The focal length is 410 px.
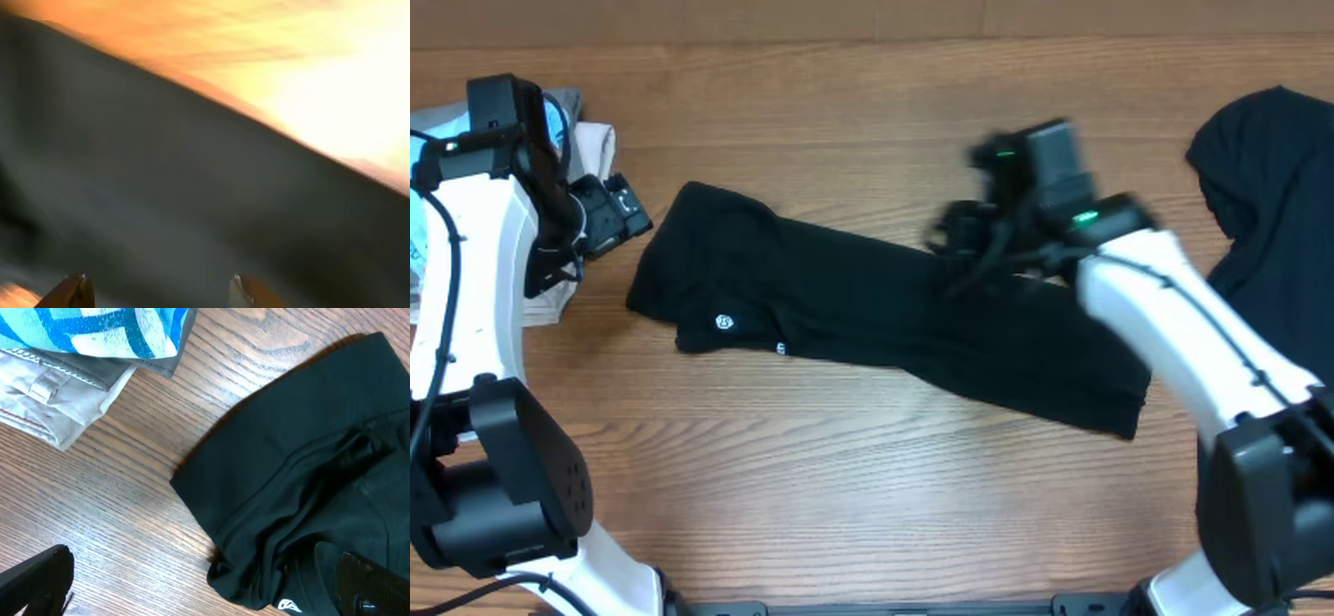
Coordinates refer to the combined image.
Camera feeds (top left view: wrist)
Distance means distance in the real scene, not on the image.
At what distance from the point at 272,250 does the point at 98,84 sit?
147 mm

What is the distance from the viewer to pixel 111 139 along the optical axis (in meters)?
0.26

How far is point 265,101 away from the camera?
0.22 meters

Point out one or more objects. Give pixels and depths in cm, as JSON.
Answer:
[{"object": "dark cloth", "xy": [176, 209], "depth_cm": 23.6}]

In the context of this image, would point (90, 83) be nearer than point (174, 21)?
No

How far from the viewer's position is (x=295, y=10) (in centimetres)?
21.0

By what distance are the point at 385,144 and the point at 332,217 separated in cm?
4.1

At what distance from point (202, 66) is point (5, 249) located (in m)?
0.19

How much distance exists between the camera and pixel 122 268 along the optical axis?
0.25 m

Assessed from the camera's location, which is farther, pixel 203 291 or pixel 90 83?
pixel 90 83

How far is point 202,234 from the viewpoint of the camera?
0.23 metres

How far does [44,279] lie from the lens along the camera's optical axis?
0.899ft

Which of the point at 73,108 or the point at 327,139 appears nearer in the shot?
the point at 327,139

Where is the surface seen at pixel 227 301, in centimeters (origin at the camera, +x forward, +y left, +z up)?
(22.2, -1.1, -7.8)

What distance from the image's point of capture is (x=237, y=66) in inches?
8.74

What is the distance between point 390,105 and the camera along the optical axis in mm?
193

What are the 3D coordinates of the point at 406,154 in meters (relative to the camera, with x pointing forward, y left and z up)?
(0.191, -0.088, 0.000)

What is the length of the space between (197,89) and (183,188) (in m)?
0.06
